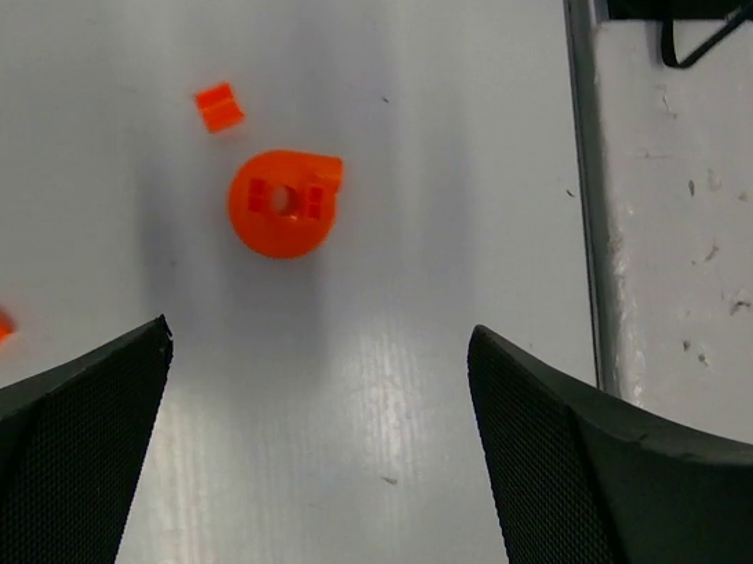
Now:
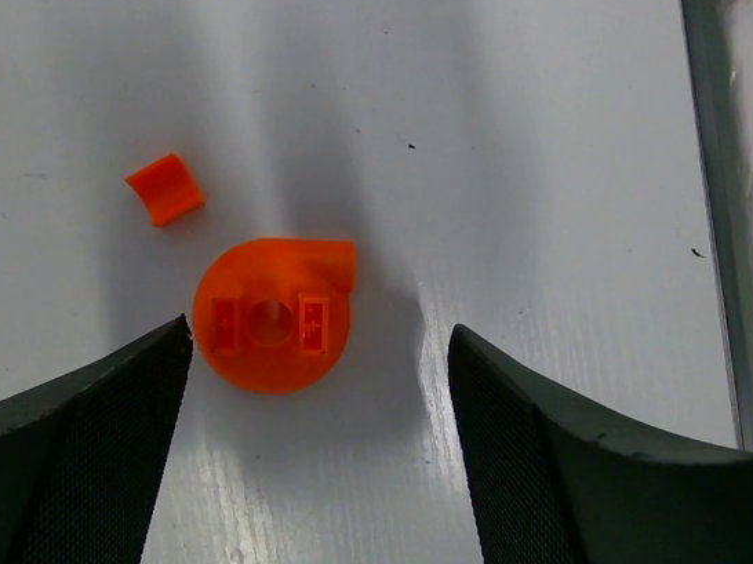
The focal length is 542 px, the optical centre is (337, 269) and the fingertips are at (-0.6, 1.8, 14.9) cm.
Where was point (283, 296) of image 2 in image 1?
[295, 185]
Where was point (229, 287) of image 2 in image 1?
[260, 174]
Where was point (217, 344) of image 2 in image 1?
[249, 207]
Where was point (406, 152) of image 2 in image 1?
[381, 103]
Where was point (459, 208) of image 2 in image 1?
[413, 144]
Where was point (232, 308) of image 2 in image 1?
[262, 186]
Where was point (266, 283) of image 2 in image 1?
[285, 174]
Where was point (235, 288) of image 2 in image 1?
[263, 175]
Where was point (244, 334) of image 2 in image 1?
[268, 204]
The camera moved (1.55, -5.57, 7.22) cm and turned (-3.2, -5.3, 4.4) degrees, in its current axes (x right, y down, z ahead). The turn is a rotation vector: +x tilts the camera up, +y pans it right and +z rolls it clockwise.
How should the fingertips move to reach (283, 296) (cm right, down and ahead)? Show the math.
Match in image 1: (295, 185)
Lens distortion: small
Corrected for the turn = (295, 185) rotated by (3.2, 5.3, -4.4) degrees = (337, 156)
Disparity in y = 156 - 296 = -140 px
Pixels from centre = 156 - 269 = -113 px
Depth = (focal length * move down - pixels from centre * move ahead) / disparity = (542 * (-5.57) - (-113) * 7.22) / (-140) = (-3018.94 - (-815.86)) / (-140) = -2203.08 / (-140) = 15.7 cm
Right of the camera = (x - centre x) * depth / focal length = (283 - 337) * 15.7 / 542 = -1.6 cm
Down from the camera = (y - centre y) * depth / focal length = (296 - 269) * 15.7 / 542 = 0.8 cm
Offset = (right, down, depth) - fingertips = (-1.6, 0.8, 15.7) - (-0.6, 1.8, 14.9) = (-1.0, -1.0, 0.8) cm
Would the fingertips close on that exact spot? maybe
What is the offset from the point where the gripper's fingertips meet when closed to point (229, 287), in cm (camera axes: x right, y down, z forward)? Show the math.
Match in image 1: (260, 174)
Lens distortion: small
Corrected for the turn = (260, 174) rotated by (3.2, 5.3, -4.4) degrees = (302, 148)
Disparity in y = 148 - 287 = -139 px
Pixels from centre = 148 - 269 = -121 px
Depth = (focal length * move down - pixels from centre * move ahead) / disparity = (542 * (-5.57) - (-121) * 7.22) / (-139) = (-3018.94 - (-873.62)) / (-139) = -2145.32 / (-139) = 15.4 cm
Right of the camera = (x - centre x) * depth / focal length = (229 - 337) * 15.4 / 542 = -3.1 cm
Down from the camera = (y - centre y) * depth / focal length = (287 - 269) * 15.4 / 542 = 0.5 cm
Offset = (right, down, depth) - fingertips = (-3.1, 0.5, 15.4) - (-0.6, 1.8, 14.9) = (-2.5, -1.3, 0.5) cm
Would the fingertips close on that exact spot? maybe
